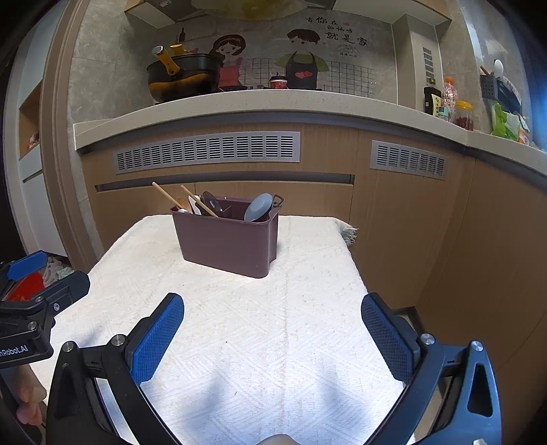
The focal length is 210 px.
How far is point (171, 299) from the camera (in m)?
0.097
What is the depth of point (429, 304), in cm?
64.3
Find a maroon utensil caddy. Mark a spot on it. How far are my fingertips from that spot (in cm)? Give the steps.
Where the fingertips would meet: at (274, 290), depth ≈ 12.9 cm
Maroon utensil caddy: at (238, 246), depth ≈ 33.4 cm
Ahead = object depth - fingertip depth = 33.4 - 12.9 = 20.5 cm
Right of the fingertips ≈ -5.5 cm
Down from the fingertips ≈ -1.5 cm
Straight-line distance = √(ahead² + right² + down²) = √(20.5² + (-5.5)² + (-1.5)²) = 21.3 cm
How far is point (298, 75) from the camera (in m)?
0.834
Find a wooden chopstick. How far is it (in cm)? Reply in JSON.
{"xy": [204, 207], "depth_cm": 33.2}
